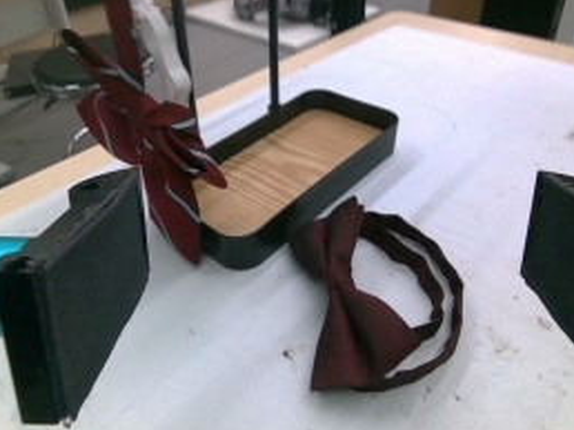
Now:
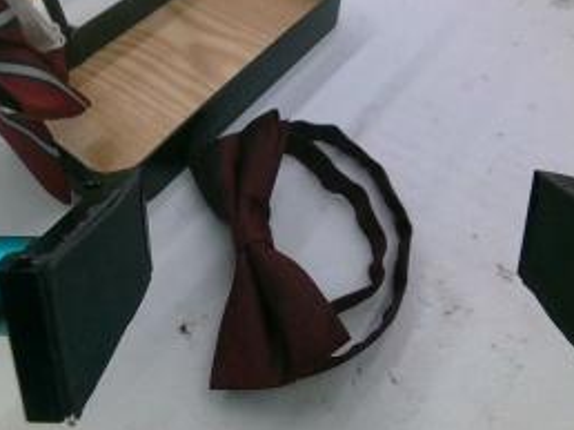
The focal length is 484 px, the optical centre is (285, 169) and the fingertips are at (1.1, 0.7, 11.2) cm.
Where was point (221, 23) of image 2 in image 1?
[306, 149]
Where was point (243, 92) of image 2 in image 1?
[325, 194]
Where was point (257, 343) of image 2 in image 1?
[348, 352]
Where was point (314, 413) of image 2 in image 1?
[394, 418]
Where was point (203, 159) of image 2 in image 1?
[298, 236]
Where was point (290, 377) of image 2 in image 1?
[374, 375]
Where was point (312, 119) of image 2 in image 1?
[380, 211]
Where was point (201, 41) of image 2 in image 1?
[292, 161]
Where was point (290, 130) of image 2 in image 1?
[365, 215]
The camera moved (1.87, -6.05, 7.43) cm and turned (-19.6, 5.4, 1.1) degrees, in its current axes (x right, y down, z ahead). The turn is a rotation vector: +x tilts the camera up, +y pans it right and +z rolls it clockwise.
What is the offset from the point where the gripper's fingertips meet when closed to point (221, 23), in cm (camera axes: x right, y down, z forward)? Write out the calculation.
In image 1: (306, 149)
Lens distortion: small
Without the rotation = (306, 149) rotated by (19.6, -5.4, -1.1) degrees = (258, -26)
Shift in y = -26 - 23 = -49 px
Pixels from centre = -26 - 169 = -195 px
Depth = (focal length * move down - pixels from centre * move ahead) / shift = (484 * (-6.05) - (-195) * 7.43) / (-49) = (-2928.2 - (-1448.85)) / (-49) = -1479.35 / (-49) = 30.2 cm
Right of the camera = (x - centre x) * depth / focal length = (221 - 285) * 30.2 / 484 = -4.0 cm
Down from the camera = (y - centre y) * depth / focal length = (23 - 169) * 30.2 / 484 = -9.1 cm
From the fingertips = (right, down, depth) - fingertips = (-4.0, -9.1, 30.2) - (1.1, 0.7, 11.2) = (-5.1, -9.8, 19.0) cm
Between the fingers? no
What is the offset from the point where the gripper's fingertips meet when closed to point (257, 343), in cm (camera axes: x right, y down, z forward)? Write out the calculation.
In image 1: (348, 352)
Lens distortion: small
Without the rotation = (348, 352) rotated by (19.6, -5.4, -1.1) degrees = (301, 177)
Shift in y = 177 - 343 = -166 px
Pixels from centre = 177 - 169 = 8 px
Depth = (focal length * move down - pixels from centre * move ahead) / shift = (484 * (-6.05) - 8 * 7.43) / (-166) = (-2928.2 - 59.44) / (-166) = -2987.64 / (-166) = 18.0 cm
Right of the camera = (x - centre x) * depth / focal length = (257 - 285) * 18.0 / 484 = -1.0 cm
Down from the camera = (y - centre y) * depth / focal length = (343 - 169) * 18.0 / 484 = 6.5 cm
From the fingertips = (right, down, depth) - fingertips = (-1.0, 6.5, 18.0) - (1.1, 0.7, 11.2) = (-2.1, 5.8, 6.8) cm
Between the fingers? no
